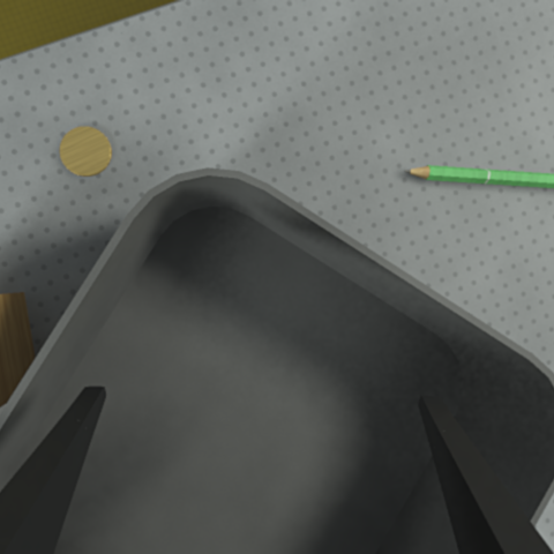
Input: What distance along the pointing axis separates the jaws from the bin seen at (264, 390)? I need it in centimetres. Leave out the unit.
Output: 6.6
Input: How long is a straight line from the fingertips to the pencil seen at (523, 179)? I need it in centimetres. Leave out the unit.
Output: 19.5
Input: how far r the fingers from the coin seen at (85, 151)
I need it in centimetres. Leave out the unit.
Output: 15.7
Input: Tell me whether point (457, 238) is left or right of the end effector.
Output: right
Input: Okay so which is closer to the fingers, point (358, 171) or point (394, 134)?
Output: point (358, 171)
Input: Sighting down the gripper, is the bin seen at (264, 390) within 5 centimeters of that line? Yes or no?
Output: No
